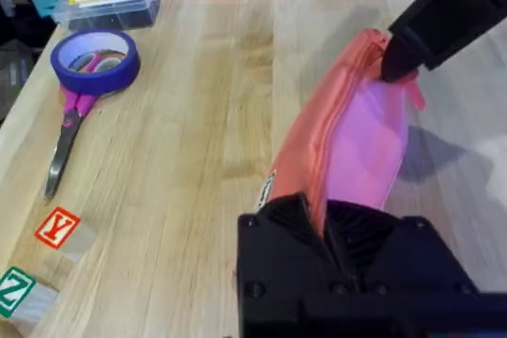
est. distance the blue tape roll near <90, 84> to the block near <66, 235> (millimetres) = 184
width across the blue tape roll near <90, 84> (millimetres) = 92
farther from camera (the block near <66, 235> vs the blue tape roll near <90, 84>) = blue tape roll
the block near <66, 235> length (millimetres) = 43
